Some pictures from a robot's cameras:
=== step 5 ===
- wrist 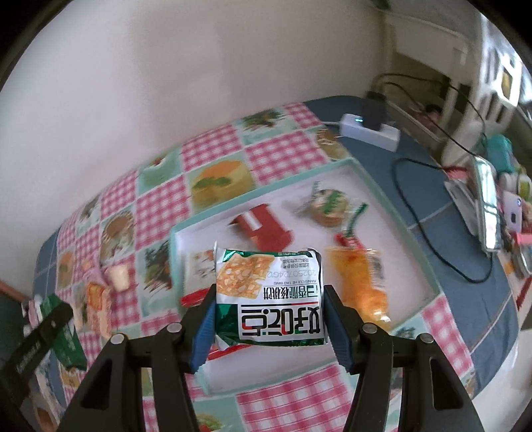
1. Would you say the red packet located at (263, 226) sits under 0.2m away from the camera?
No.
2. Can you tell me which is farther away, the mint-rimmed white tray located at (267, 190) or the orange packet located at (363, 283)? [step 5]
My answer is the mint-rimmed white tray.
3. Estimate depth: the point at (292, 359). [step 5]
That's 0.191m.
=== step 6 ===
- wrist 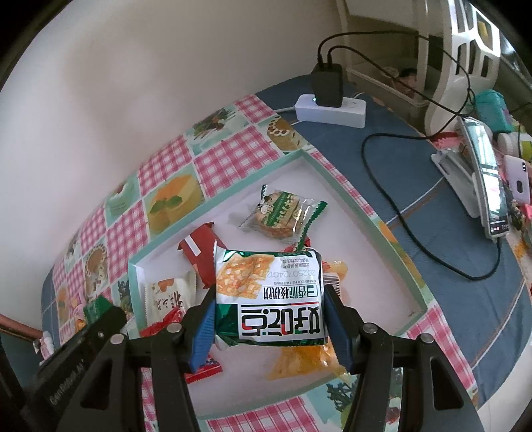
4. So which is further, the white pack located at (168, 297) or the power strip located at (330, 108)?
the power strip
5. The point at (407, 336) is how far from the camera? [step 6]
0.148m.
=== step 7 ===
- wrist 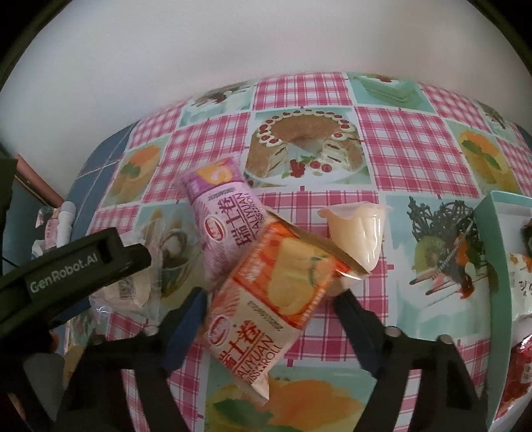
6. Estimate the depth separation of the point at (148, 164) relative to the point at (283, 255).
That's about 0.142m.
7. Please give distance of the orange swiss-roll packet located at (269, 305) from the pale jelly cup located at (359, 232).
It comes to 0.060m.
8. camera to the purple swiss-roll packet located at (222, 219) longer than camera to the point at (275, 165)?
No.
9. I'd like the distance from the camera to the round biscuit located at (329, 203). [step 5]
Roughly 0.250m from the viewpoint.
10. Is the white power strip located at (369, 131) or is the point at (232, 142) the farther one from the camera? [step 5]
The point at (232, 142) is the farther one.
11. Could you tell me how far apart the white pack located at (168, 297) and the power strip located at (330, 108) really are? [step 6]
Approximately 0.340m.
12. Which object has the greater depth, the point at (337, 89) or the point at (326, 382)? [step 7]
The point at (337, 89) is further.
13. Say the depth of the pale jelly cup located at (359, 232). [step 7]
Its depth is about 0.103m.
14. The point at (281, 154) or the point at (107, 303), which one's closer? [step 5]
The point at (107, 303), by the look of it.
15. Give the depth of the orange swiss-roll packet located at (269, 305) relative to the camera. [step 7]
Around 0.087m.
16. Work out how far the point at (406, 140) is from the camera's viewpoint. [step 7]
0.154m, roughly.
